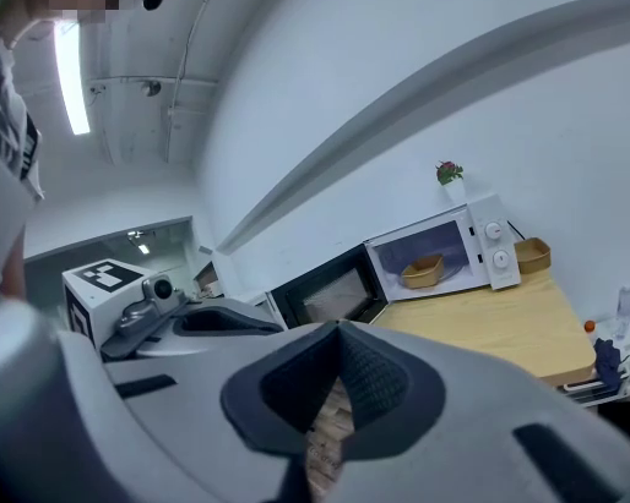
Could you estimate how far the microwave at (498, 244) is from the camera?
32.4 centimeters
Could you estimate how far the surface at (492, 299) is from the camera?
34.9 centimeters
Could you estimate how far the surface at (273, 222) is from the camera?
160.4 centimeters
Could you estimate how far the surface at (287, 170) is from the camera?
104.6 centimeters
